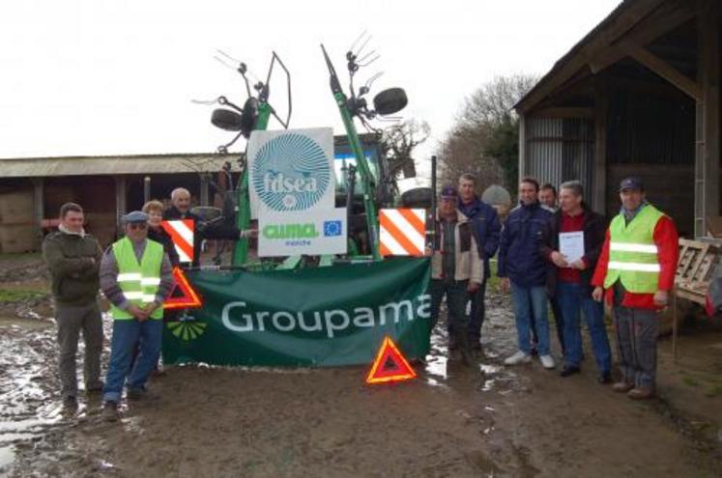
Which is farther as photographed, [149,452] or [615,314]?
[615,314]

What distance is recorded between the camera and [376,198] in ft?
28.0

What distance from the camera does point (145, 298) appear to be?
5879mm

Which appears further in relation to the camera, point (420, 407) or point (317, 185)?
point (317, 185)

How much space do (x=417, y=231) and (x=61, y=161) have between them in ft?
81.6

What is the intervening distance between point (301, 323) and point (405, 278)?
110cm

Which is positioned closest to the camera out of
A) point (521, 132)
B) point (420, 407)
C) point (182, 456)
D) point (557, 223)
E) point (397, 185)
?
point (182, 456)

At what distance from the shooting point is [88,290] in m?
6.07

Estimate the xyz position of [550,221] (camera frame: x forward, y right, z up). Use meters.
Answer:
(6.67, 1.82, 0.17)

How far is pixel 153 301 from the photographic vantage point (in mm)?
5898

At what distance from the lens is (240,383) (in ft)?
21.0

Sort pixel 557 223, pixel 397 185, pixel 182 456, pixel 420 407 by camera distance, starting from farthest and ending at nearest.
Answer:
pixel 397 185 → pixel 557 223 → pixel 420 407 → pixel 182 456

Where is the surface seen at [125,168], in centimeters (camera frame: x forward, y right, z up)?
(2666, -903, 270)

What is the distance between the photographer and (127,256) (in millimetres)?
5875

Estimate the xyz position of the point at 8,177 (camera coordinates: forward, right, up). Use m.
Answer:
(26.67, -13.52, 2.37)

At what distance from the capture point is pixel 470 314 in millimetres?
7586

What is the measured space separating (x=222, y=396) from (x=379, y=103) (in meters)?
3.71

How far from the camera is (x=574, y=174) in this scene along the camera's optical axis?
16.1m

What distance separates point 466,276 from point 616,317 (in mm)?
1600

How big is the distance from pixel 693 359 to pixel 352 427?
413 centimetres

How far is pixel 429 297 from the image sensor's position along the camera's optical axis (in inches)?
263

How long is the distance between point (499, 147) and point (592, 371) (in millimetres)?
18265

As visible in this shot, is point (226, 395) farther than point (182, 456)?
Yes
